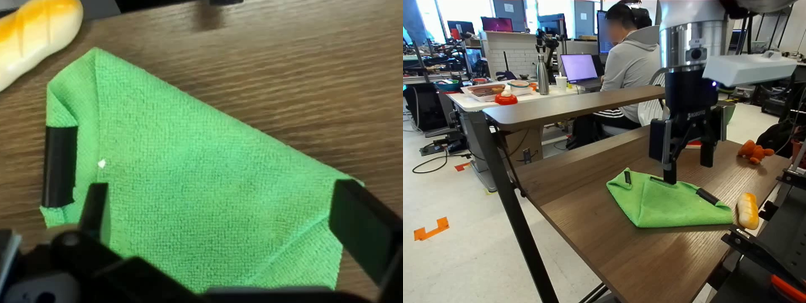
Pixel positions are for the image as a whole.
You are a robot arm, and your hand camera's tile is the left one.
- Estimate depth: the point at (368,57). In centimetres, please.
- Approx. 25.2cm
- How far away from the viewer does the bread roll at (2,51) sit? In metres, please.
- Approx. 0.224m
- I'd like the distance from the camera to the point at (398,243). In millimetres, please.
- Approx. 129mm
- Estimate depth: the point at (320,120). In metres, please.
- Approx. 0.256m
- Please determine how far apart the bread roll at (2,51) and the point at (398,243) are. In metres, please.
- Approx. 0.213m
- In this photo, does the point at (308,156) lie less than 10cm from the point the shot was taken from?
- Nope
